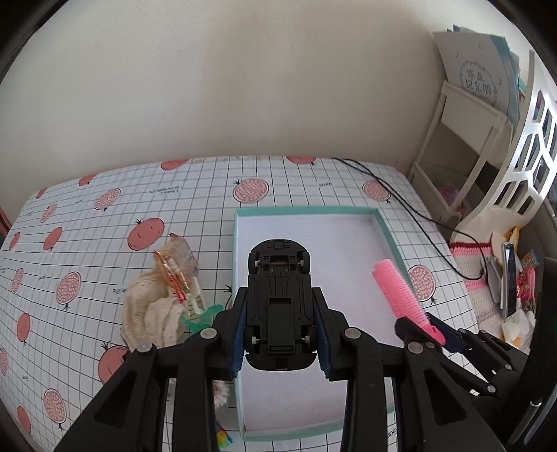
**So how far away from us is the black toy car at (278, 306) in this picture?
A) 10.1 cm
B) 5.1 cm
C) 20.2 cm**
A

**Report the depth value at the teal-rimmed white tray at (306, 210).
A) 31.9 cm
B) 54.7 cm**
A

**How far is the green clip at (201, 317) from me, looking through this camera?
A) 8.1 cm
B) 20.6 cm
C) 32.9 cm
D) 12.9 cm**
B

